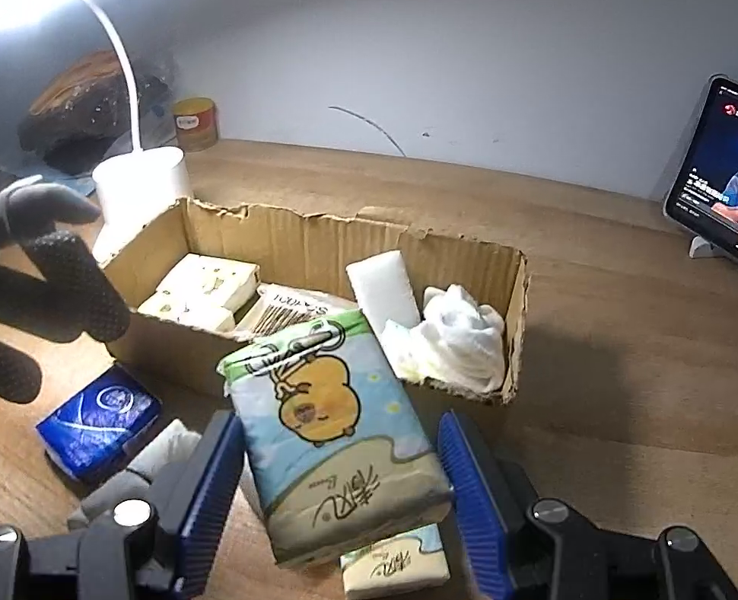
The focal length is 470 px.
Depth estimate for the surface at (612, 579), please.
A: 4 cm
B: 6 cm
B

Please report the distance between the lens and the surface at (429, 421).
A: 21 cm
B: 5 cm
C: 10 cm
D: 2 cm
A

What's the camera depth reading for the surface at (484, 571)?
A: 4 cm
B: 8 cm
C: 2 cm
B

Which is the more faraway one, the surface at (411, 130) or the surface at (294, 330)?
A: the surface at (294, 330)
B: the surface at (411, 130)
B

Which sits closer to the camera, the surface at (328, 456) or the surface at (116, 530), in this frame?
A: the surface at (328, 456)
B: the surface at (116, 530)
B

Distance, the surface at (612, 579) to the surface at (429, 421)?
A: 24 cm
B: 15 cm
B

